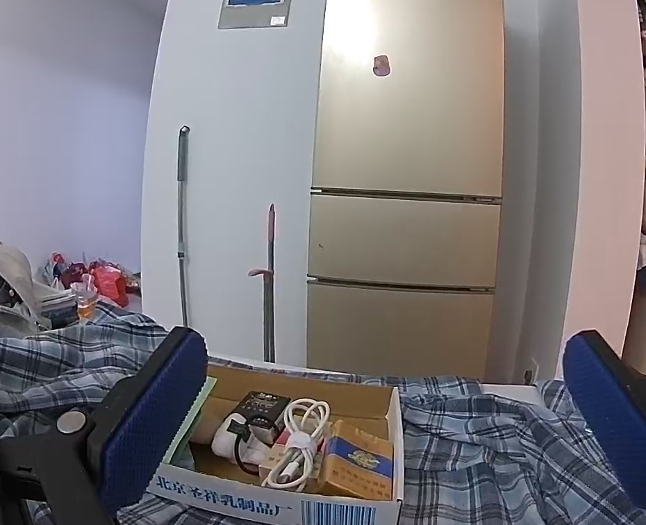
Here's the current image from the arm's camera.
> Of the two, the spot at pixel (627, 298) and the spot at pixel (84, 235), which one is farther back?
the spot at pixel (84, 235)
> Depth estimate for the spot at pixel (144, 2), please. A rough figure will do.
2.9 m
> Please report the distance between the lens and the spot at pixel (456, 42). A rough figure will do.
1.0 m
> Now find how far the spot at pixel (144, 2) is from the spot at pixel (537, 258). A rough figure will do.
3.5 m
